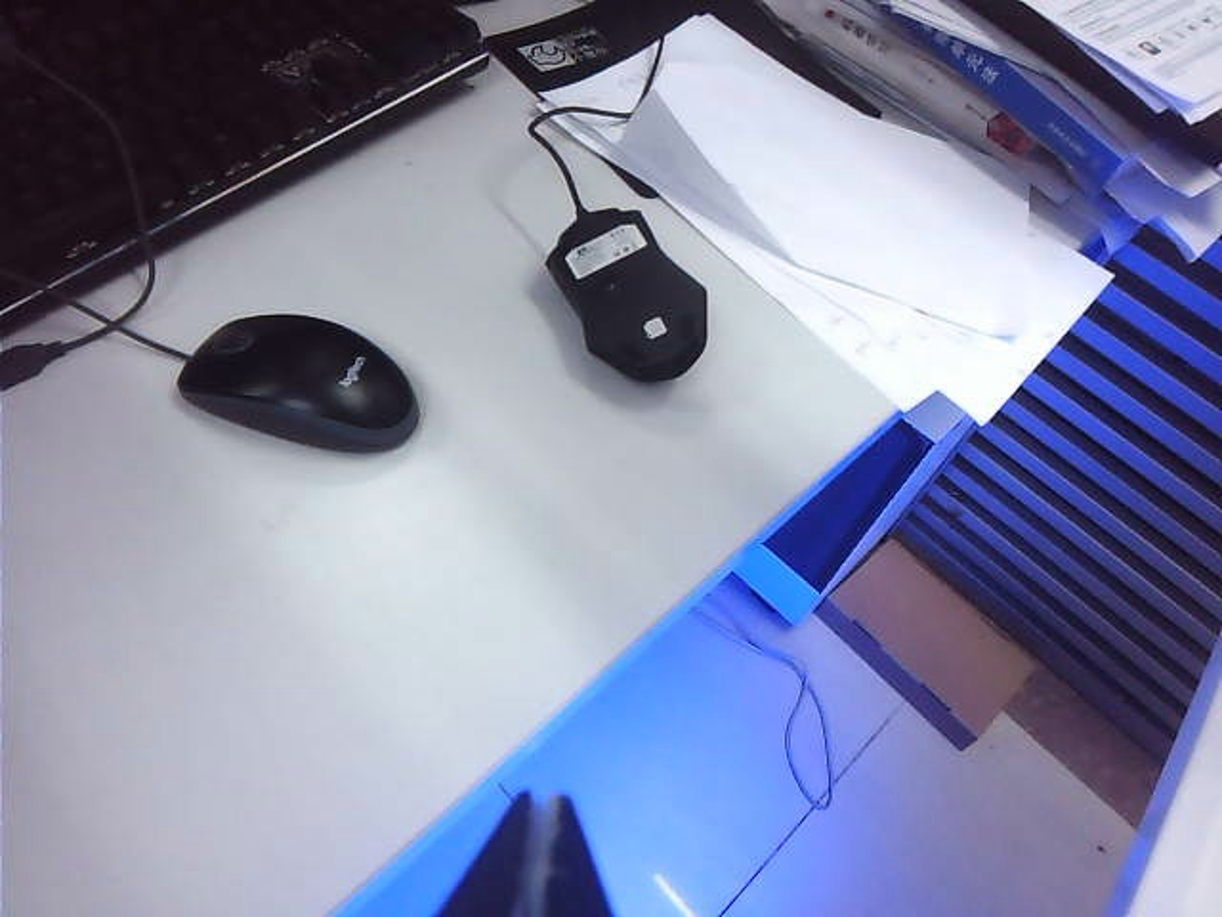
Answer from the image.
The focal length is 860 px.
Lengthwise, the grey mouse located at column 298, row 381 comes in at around four inches.
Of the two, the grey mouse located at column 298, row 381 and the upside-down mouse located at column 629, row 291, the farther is the upside-down mouse.
